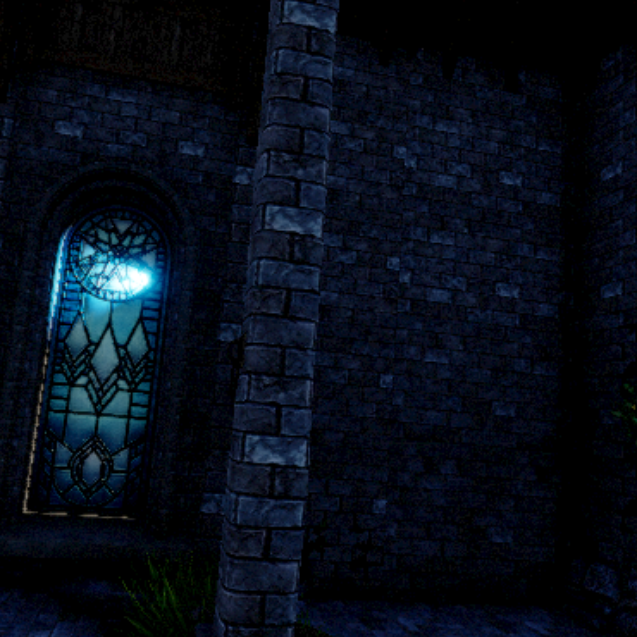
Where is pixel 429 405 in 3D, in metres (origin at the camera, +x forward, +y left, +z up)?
(7.02, -1.34, -1.09)

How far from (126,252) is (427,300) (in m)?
3.84

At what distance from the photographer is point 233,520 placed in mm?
3486

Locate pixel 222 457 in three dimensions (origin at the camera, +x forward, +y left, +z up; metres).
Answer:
(6.12, 1.11, -1.58)

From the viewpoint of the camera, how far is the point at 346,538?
21.2 ft

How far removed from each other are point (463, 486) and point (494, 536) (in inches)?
28.4

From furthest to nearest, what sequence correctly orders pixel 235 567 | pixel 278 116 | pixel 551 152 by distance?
pixel 551 152 → pixel 278 116 → pixel 235 567

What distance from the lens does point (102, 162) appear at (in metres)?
6.04

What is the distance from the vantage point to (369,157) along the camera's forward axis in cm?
733

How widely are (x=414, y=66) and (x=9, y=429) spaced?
6.79 meters

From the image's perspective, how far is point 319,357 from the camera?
6.71 m

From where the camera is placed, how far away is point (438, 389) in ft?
23.3

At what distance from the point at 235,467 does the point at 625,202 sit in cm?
611

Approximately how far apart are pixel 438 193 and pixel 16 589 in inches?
269

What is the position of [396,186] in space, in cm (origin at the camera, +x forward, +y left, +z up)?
(737, -97, 170)

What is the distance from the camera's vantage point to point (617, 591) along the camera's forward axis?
20.9 feet

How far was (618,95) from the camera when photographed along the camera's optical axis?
7.63 meters

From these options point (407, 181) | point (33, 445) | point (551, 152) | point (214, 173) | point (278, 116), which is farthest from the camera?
point (551, 152)

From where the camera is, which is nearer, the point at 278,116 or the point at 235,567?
the point at 235,567

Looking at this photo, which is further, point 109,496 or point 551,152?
point 551,152

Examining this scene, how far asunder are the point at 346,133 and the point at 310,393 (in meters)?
4.58

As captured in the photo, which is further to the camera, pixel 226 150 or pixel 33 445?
pixel 226 150

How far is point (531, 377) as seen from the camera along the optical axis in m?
7.49
